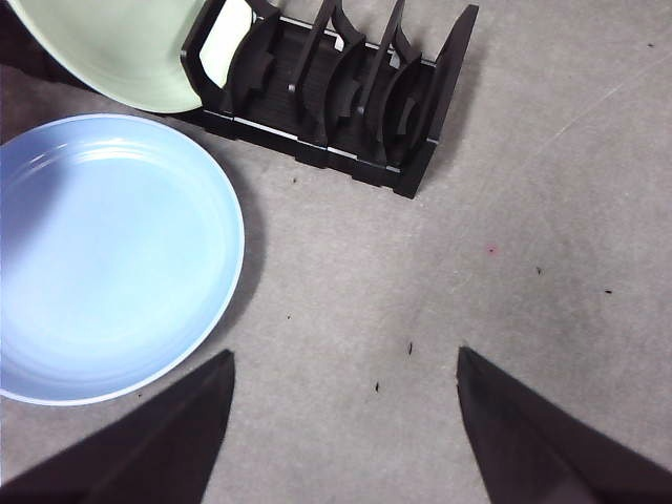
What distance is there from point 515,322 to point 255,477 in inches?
7.96

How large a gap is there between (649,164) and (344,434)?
0.323 meters

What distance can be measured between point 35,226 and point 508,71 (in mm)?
393

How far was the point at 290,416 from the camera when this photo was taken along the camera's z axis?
0.308 m

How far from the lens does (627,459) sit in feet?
0.234

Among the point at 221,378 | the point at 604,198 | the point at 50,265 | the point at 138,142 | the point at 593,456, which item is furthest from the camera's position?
the point at 604,198

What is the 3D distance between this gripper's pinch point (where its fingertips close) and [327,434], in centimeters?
20.3

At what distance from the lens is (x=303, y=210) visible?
357 mm

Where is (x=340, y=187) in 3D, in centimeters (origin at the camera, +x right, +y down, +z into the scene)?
(-0.3, -4.9, 36.5)

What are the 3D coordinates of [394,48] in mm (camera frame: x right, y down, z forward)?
(39, -157, 369)

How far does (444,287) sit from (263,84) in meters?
0.210

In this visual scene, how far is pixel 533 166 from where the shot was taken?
381mm

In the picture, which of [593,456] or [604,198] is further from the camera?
[604,198]

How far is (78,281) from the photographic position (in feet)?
1.059

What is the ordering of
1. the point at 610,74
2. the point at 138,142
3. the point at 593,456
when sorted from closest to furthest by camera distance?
1. the point at 593,456
2. the point at 138,142
3. the point at 610,74

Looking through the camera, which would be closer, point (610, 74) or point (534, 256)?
point (534, 256)

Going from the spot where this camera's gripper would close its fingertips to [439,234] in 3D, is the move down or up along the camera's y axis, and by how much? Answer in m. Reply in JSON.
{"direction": "up", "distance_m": 0.042}

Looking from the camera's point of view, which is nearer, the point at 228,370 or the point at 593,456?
the point at 593,456

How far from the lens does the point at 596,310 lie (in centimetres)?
34.4

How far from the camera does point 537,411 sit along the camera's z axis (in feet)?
0.283

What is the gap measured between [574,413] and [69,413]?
0.328 metres

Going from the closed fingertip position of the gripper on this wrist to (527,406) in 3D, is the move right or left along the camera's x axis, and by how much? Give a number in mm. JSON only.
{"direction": "right", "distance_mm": 33}

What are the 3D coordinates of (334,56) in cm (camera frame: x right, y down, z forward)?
(-0.8, -15.8, 38.6)

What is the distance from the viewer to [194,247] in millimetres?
335

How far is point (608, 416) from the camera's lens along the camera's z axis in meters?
0.320

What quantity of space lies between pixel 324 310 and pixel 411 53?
8.34 inches

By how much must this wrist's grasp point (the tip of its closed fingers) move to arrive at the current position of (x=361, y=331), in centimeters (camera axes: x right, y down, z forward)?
(1.1, 2.7, 20.6)
